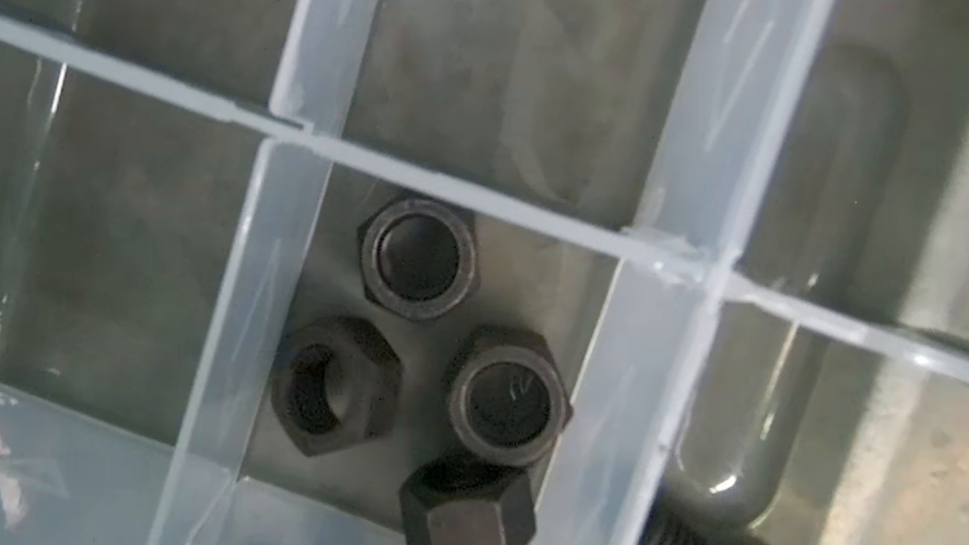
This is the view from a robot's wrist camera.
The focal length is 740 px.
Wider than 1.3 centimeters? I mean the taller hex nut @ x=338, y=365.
Yes
